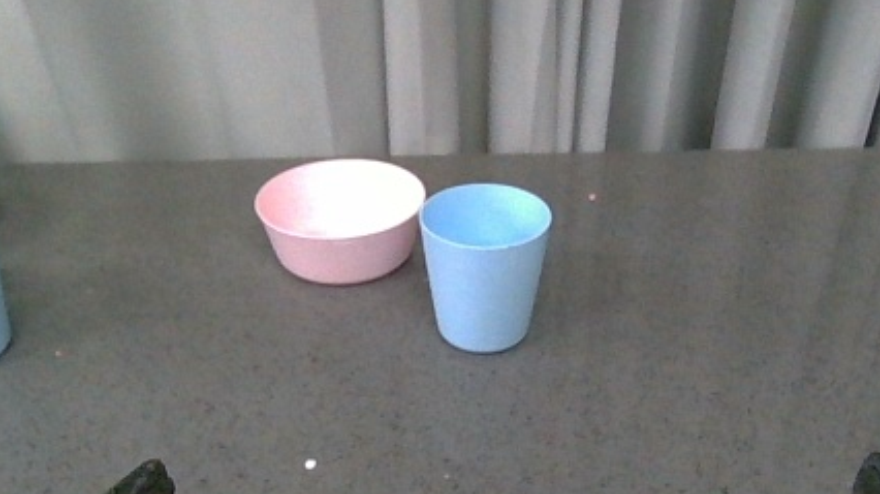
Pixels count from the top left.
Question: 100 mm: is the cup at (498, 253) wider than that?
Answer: nope

